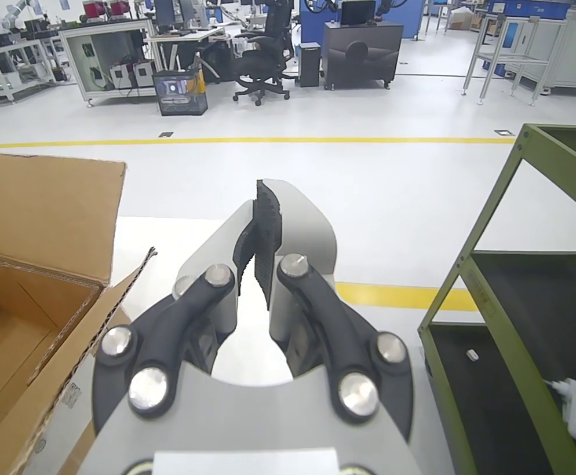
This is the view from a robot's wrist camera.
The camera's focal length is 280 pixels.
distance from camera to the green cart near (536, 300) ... 648 mm
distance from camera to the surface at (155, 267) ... 478 mm
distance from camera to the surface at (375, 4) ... 2866 mm
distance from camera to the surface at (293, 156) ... 2064 mm
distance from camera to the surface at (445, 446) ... 845 mm
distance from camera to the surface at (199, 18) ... 3374 mm
